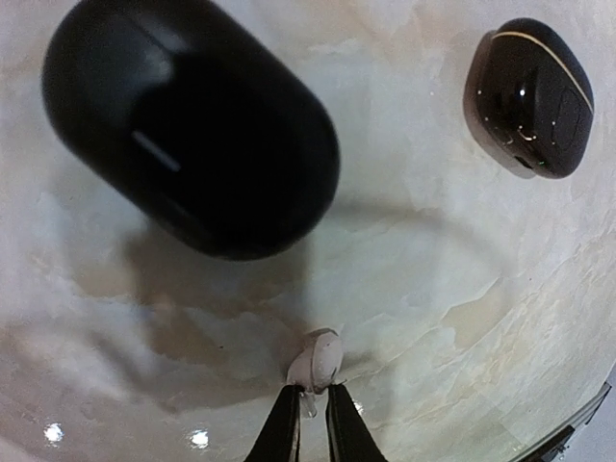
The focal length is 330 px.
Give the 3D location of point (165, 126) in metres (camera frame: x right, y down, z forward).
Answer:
(-0.023, -0.017, 0.047)

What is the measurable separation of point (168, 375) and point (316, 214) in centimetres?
6.8

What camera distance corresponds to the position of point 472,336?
12.2 cm

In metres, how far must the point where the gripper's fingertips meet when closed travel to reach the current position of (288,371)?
0.01

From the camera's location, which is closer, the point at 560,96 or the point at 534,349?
the point at 560,96

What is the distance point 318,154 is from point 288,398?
6.4 cm

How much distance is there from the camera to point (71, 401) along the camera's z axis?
0.08 meters

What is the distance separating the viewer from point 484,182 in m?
0.10

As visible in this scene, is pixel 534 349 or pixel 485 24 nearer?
pixel 485 24

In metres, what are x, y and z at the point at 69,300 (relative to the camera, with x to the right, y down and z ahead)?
(-0.065, 0.019, 0.071)

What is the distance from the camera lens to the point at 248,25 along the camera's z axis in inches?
2.60

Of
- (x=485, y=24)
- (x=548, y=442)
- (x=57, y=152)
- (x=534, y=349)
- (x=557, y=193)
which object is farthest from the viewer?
(x=548, y=442)

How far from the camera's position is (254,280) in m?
0.09

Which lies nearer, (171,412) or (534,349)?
(171,412)

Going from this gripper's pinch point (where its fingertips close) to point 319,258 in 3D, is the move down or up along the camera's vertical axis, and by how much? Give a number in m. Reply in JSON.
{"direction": "up", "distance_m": 0.045}

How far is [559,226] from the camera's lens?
0.12 m

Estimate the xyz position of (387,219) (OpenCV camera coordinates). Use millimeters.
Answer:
(22, -3, 92)

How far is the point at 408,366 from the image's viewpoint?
0.12 metres

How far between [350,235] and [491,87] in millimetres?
60

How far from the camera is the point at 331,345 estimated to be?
0.10 m

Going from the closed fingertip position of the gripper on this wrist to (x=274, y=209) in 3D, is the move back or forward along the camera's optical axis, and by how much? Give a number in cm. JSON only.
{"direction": "back", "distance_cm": 3.5}

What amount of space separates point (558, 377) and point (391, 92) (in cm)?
24.8

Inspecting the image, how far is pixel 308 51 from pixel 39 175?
0.07m

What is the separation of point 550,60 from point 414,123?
47mm

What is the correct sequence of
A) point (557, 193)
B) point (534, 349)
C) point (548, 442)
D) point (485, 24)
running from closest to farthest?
1. point (485, 24)
2. point (557, 193)
3. point (534, 349)
4. point (548, 442)

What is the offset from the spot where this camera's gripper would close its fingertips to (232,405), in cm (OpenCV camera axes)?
(-2.7, 0.6, 0.3)

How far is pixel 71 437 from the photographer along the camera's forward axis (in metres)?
0.08
